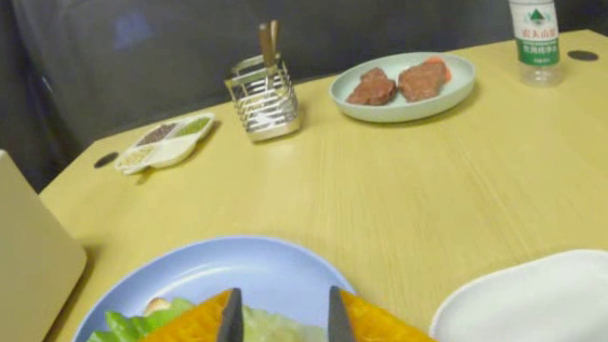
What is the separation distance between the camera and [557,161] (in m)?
0.270

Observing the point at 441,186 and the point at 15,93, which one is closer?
the point at 441,186

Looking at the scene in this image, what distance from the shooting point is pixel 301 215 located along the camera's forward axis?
32.4cm

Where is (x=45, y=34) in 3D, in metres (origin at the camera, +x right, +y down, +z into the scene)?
(-0.674, -0.404, 0.680)

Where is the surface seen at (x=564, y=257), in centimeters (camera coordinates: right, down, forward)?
(17.2, 6.7, 18.2)

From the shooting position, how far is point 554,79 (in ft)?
1.227

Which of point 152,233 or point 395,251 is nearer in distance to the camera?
point 395,251

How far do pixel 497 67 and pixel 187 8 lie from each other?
0.651 meters

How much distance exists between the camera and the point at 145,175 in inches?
19.84

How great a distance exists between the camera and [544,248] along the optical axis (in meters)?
0.206

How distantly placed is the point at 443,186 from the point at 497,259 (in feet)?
0.328

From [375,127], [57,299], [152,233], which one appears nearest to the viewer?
[57,299]

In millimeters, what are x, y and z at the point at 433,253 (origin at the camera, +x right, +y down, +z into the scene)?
(94, 70, 241)

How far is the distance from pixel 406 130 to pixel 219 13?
21.73 inches

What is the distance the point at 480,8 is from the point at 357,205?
2.125 feet

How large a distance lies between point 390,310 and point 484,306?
0.203 ft

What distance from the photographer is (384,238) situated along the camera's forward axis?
10.60 inches

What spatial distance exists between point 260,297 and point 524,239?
19.5 cm

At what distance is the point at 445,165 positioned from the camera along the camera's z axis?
0.323 m

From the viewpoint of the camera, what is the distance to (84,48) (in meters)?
0.731

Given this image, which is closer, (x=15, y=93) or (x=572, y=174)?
(x=572, y=174)

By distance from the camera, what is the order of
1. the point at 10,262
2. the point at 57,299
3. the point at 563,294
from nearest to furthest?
the point at 563,294 < the point at 10,262 < the point at 57,299

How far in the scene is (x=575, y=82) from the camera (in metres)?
0.370
